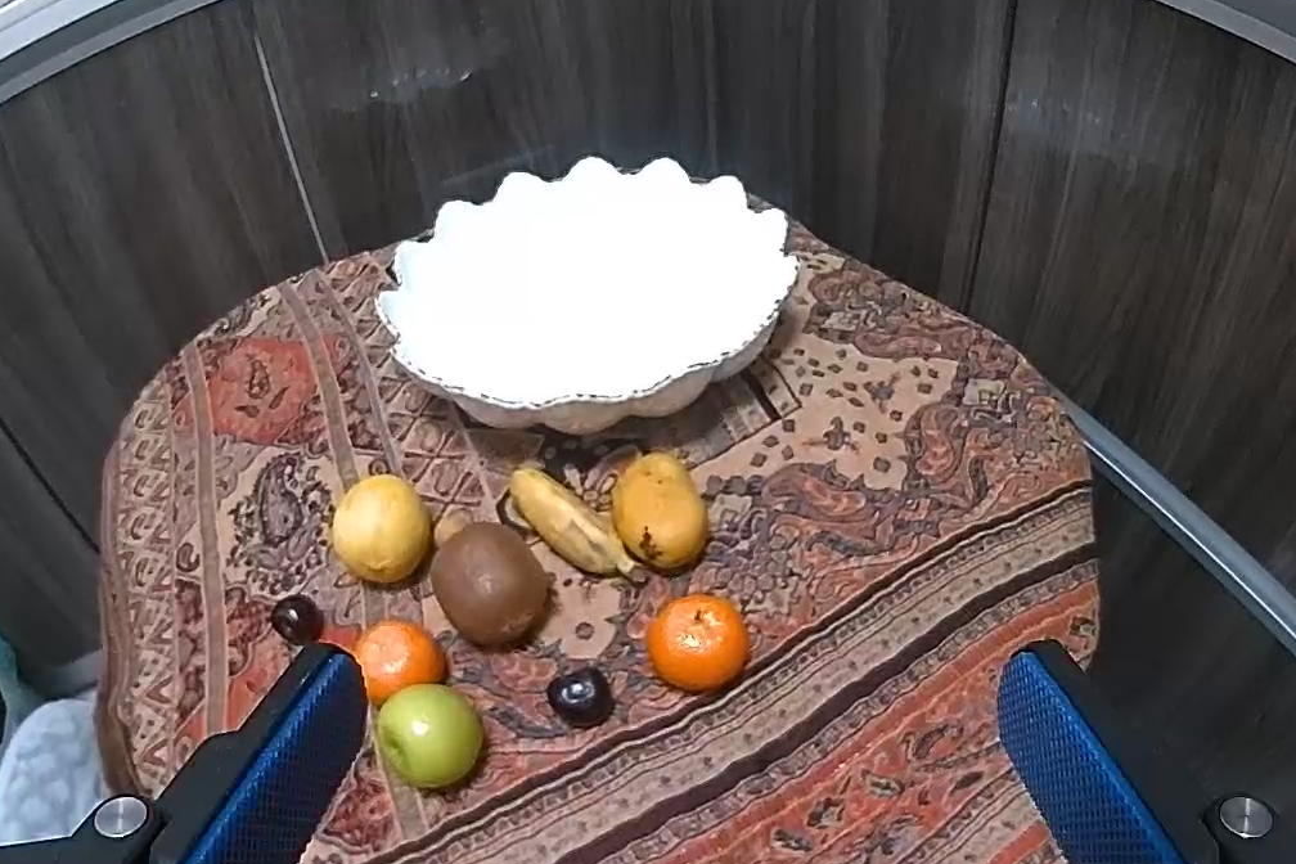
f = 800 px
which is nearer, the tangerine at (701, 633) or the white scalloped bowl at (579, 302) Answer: the tangerine
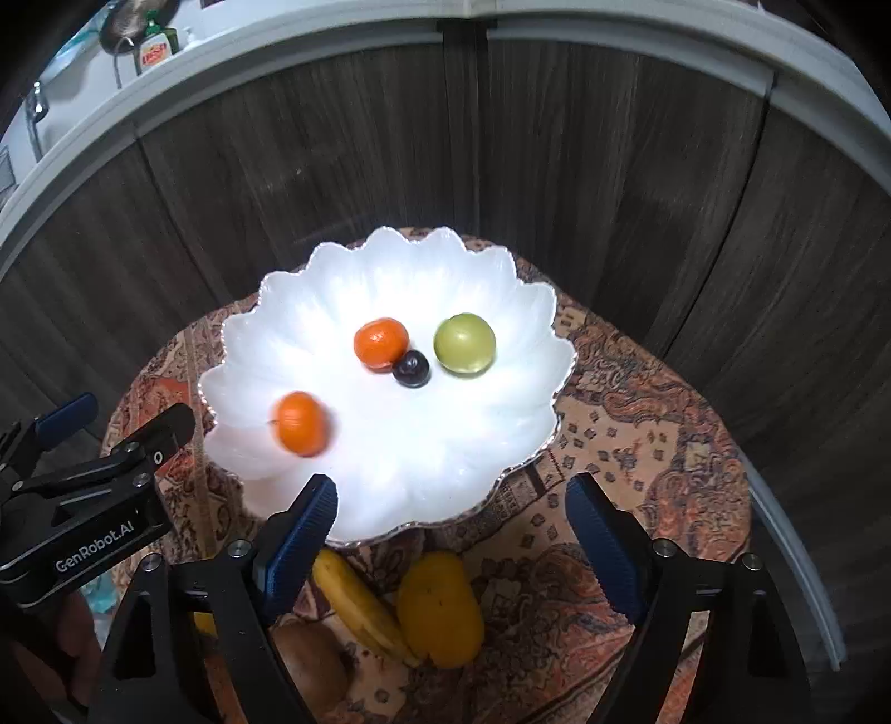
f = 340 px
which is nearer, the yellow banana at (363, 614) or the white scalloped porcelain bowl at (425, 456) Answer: the yellow banana
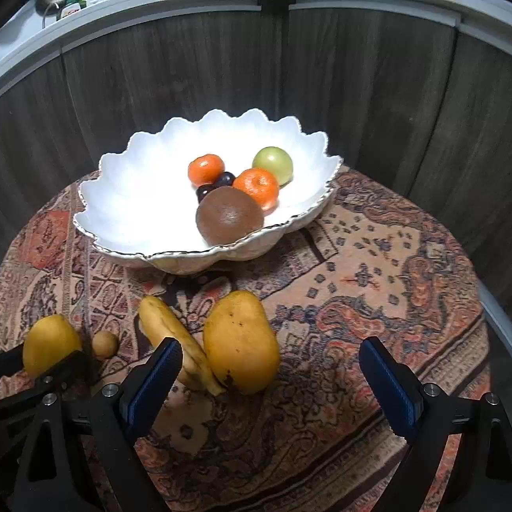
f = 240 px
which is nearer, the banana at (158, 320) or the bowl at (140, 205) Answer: the banana
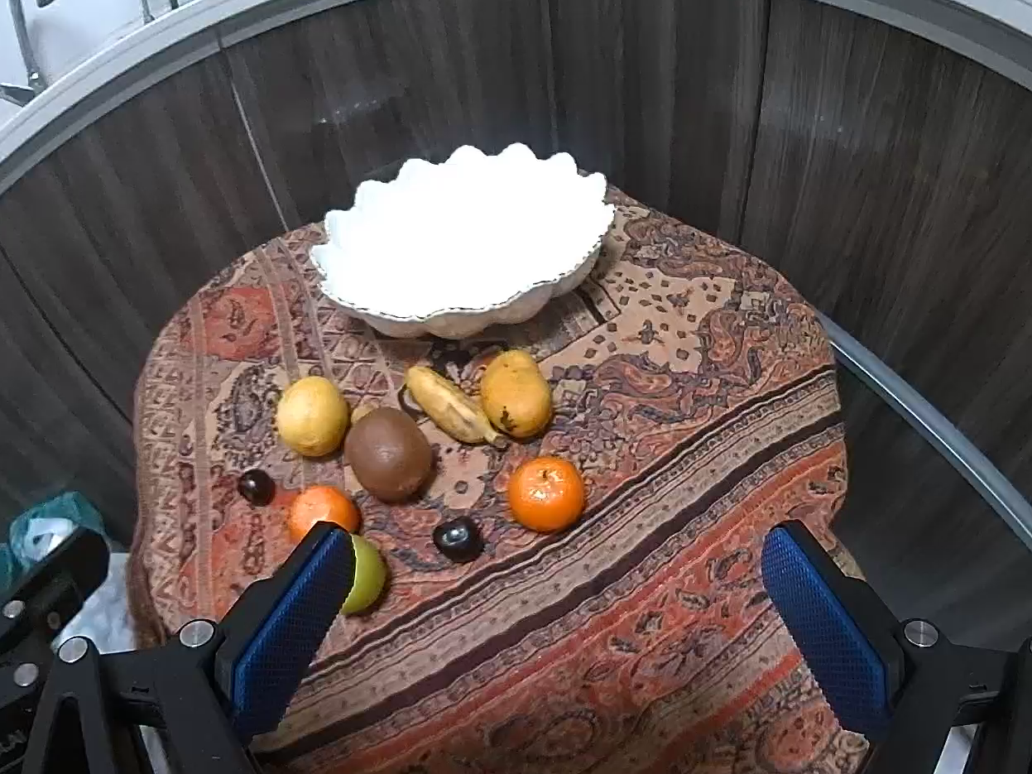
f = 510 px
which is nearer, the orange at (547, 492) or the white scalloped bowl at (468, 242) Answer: the orange
